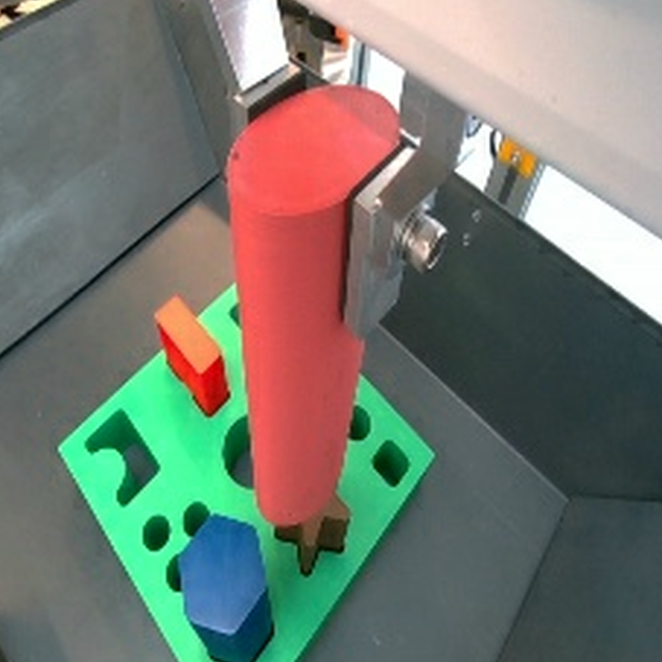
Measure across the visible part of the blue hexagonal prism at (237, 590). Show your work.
Real size: about 4.3 cm
Edge pixels: (186, 598), (267, 586)
Apparent size = sqrt((267 - 186)^2 + (598 - 586)^2) = 82 px
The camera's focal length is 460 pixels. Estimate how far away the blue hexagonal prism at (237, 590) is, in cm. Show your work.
Depth = focal length * real size / apparent size = 460 * 4.3 / 82 = 24.1 cm
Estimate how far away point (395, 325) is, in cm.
49.9
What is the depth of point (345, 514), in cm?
31.5
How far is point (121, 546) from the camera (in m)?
0.35
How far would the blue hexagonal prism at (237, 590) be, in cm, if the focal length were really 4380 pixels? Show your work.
Depth = focal length * real size / apparent size = 4380 * 4.3 / 82 = 229.7 cm
